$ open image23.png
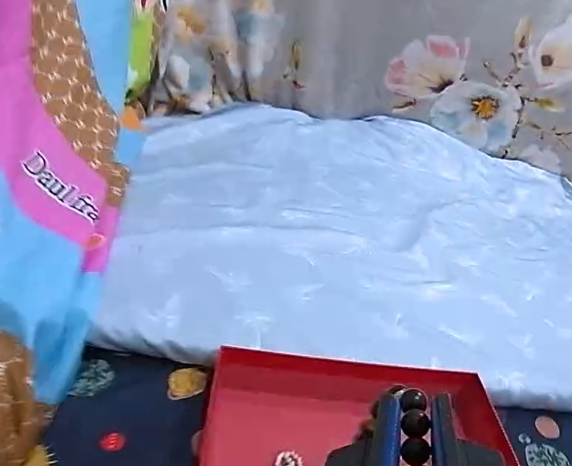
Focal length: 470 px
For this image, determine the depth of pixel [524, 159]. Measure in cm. About 111.0 cm.
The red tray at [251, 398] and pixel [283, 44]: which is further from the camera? Pixel [283, 44].
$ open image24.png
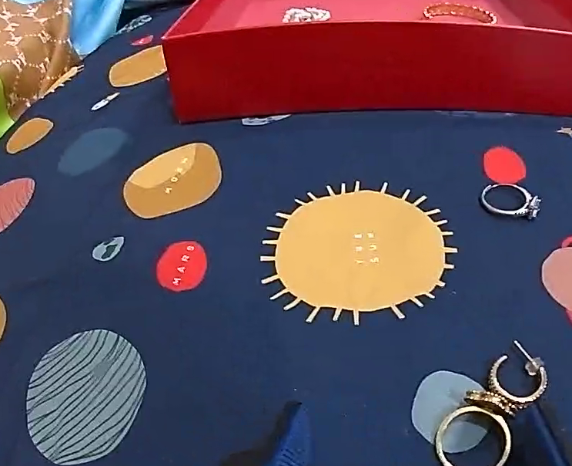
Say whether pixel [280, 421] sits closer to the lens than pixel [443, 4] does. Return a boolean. True
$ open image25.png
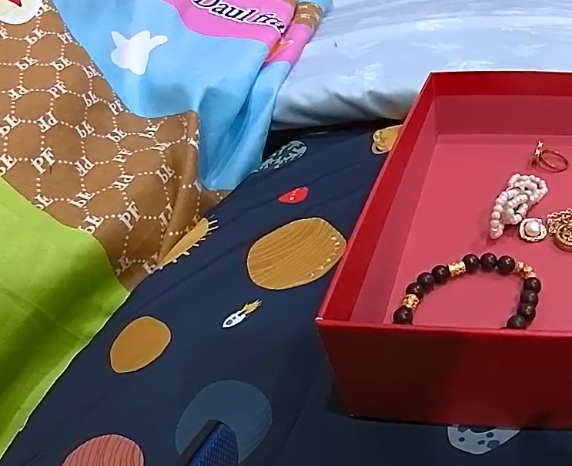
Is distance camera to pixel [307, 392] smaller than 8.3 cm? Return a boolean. False
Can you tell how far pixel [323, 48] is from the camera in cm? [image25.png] About 46.2 cm.
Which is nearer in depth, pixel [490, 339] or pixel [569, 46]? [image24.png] Pixel [490, 339].
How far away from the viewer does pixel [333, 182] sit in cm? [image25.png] About 30.8 cm.
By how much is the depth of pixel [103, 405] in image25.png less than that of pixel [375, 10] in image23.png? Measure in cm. 77.6 cm.
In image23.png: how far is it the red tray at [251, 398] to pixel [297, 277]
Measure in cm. About 16.9 cm.
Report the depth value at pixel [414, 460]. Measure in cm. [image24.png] About 11.0 cm.
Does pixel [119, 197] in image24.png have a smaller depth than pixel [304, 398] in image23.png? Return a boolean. True
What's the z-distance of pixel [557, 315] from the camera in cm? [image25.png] About 16.5 cm.
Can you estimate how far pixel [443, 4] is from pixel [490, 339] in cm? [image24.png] About 30.8 cm.
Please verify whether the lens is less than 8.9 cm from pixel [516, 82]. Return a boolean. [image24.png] False
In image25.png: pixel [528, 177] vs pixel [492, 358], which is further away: Pixel [528, 177].
